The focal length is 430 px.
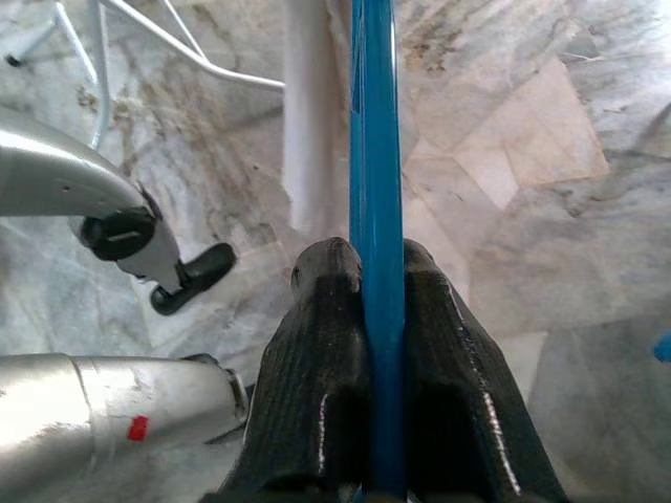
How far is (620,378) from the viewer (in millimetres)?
737

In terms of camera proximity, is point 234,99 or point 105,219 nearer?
point 105,219

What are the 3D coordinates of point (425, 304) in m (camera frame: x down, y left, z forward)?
(0.008, -0.014, 0.068)

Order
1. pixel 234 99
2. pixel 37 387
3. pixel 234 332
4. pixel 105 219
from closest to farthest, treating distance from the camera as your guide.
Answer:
pixel 37 387, pixel 105 219, pixel 234 332, pixel 234 99

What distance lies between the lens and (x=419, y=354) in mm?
60

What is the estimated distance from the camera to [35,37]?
1.053 meters

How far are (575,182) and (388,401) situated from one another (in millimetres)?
958

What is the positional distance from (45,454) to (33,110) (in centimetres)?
104.3

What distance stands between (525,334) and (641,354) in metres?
0.199

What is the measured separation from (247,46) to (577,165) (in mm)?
802

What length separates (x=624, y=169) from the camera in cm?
87.8

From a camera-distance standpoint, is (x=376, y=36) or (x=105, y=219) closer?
(x=376, y=36)

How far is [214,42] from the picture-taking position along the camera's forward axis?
1.040m

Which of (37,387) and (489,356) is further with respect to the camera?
(37,387)

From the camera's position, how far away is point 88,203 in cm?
41.8

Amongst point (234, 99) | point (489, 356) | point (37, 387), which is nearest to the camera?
point (489, 356)

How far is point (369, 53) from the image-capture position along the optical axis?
0.076m

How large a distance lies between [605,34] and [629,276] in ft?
1.976

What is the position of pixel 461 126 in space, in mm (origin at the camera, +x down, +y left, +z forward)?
(-275, -276, 927)

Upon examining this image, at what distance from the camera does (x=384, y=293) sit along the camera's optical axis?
0.214ft

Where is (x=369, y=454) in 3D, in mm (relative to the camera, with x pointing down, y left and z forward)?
(29, -5, 62)

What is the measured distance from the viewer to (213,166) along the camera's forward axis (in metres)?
0.920

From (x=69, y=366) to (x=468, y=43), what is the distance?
1044 millimetres
